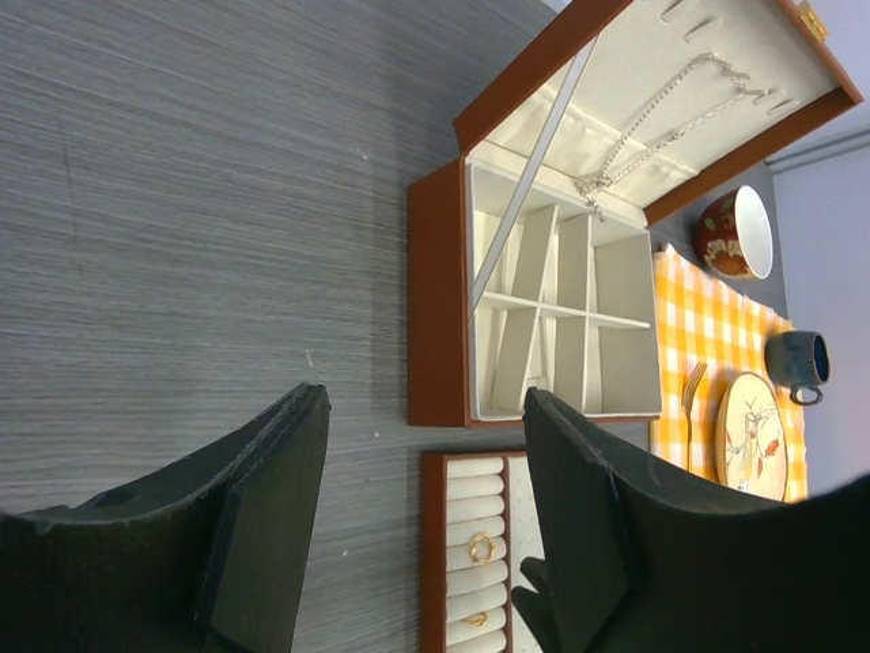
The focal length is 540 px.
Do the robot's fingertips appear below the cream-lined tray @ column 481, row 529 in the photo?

no

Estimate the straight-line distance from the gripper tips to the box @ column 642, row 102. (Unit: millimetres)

299

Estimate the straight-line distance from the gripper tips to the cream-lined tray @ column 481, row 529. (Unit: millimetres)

249

